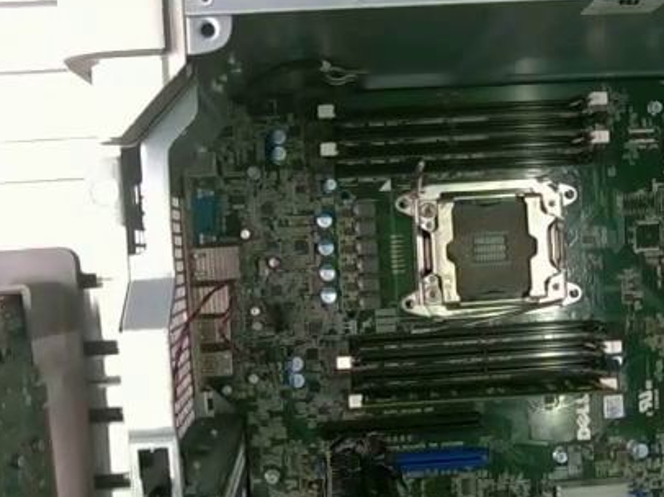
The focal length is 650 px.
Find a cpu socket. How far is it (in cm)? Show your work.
Location: (489, 246)
Endpoints: (416, 252), (563, 244)
Span in the image = sqrt((563 - 416)^2 + (252 - 244)^2) = 147 px
Actual span: about 8.3 cm
Depth = focal length * actual span / span in the image = 650 * 8.3 / 147 = 36.7 cm
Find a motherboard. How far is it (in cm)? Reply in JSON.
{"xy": [460, 298], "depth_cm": 35.9}
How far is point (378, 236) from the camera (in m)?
0.36
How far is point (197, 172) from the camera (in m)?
0.34
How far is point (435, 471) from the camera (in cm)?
36.5
